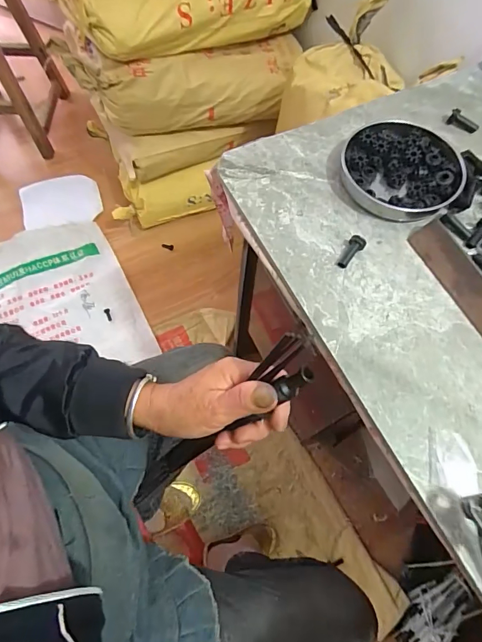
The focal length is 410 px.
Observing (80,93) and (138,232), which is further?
(80,93)

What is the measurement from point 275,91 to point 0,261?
1.025 meters

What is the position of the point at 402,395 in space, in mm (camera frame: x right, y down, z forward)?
(155, 72, 401)

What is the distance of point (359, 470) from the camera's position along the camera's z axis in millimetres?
1127

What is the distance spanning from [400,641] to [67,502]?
93.0 cm

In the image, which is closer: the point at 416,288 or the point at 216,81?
the point at 416,288

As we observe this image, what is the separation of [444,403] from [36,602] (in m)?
0.365

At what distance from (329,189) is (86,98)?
66.49 inches

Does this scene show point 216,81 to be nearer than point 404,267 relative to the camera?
No

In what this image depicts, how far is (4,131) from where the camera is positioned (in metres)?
1.522

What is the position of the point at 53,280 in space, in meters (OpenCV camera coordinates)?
(-0.626, -0.137, 1.314)

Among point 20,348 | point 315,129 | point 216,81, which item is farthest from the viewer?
point 216,81

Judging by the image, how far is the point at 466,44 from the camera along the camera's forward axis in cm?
88.7

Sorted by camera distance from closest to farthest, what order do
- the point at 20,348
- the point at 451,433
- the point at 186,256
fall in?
the point at 20,348 → the point at 451,433 → the point at 186,256

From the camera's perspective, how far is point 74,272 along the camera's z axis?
1329 mm

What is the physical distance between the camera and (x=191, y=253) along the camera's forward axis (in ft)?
4.553

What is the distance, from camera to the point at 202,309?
1280 millimetres

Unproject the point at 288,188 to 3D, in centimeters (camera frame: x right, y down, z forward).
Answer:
(5.7, -16.4, 50.2)

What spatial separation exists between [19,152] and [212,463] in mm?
1409

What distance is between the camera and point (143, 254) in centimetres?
138.1

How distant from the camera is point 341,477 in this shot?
1130mm

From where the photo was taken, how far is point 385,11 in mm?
862

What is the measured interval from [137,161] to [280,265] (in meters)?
0.904
